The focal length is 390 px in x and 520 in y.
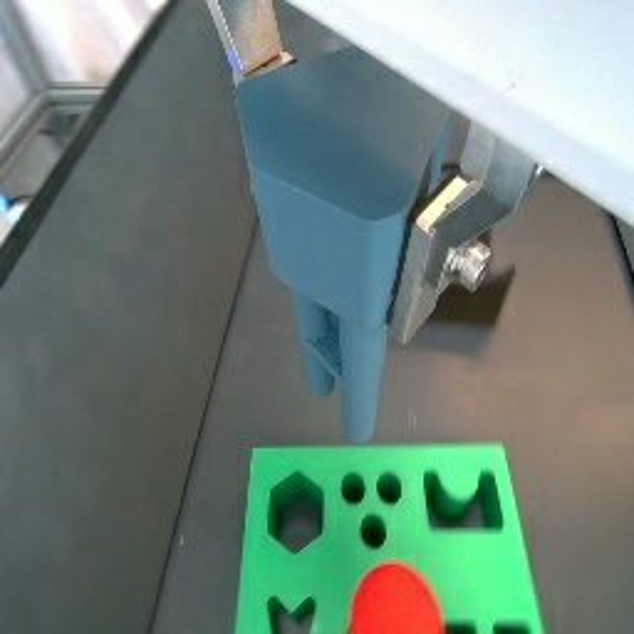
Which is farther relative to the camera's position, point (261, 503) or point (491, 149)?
point (261, 503)

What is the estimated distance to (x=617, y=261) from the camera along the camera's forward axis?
49.2cm

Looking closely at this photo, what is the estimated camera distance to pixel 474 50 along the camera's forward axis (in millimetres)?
71

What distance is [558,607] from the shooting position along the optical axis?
12.96 inches

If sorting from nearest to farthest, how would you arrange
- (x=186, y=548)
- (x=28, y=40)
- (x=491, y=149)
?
(x=491, y=149)
(x=186, y=548)
(x=28, y=40)

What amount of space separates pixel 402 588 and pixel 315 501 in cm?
17.4

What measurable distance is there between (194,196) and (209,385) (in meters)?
0.187

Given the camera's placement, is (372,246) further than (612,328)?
No

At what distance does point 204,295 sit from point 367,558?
0.291 m

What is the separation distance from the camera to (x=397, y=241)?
11.8cm

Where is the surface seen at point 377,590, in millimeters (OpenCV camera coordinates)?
(38, 112, 212)

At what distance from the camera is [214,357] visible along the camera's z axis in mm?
464

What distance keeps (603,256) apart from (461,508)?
1.129 feet

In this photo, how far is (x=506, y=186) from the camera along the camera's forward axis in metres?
0.097

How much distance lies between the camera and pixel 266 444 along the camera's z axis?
419 mm

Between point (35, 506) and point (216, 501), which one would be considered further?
point (216, 501)

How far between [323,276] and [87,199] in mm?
364

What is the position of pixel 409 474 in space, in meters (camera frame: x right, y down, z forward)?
(0.089, 0.103, 0.343)

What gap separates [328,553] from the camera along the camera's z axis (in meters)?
0.318

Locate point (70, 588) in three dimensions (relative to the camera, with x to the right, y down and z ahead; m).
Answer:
(-0.193, 0.163, 0.310)

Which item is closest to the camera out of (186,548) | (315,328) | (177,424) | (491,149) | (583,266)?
(491,149)

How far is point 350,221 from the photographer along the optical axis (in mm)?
114

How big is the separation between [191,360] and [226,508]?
13.0cm
